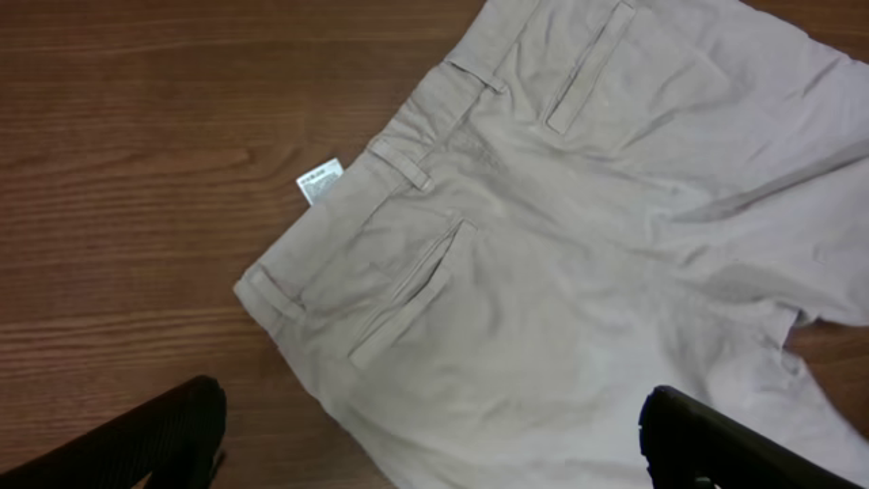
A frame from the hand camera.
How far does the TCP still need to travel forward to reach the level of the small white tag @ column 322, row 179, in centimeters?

27.1

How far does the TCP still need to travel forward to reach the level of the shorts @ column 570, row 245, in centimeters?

26.6

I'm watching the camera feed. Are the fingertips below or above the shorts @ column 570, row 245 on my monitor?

below

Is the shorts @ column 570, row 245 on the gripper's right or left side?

right

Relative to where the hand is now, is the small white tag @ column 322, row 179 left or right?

left

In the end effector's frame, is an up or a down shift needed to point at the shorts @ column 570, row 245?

down

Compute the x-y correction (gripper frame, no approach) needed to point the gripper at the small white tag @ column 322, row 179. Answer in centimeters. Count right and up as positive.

[-9.2, -3.7]

